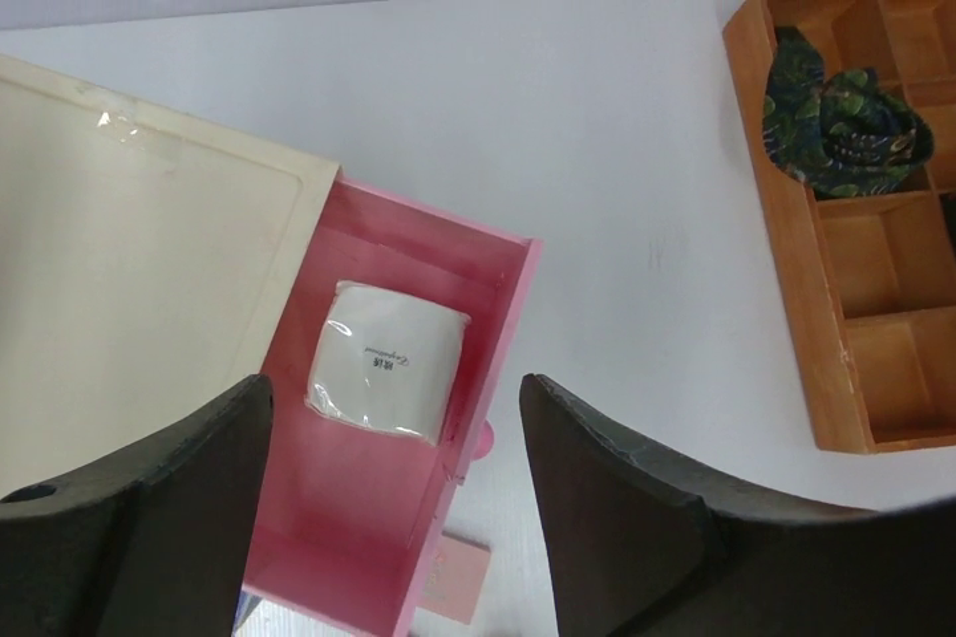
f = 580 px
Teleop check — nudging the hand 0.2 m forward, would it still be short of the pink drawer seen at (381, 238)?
Nope.
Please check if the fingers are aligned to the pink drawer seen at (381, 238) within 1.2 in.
Nope.
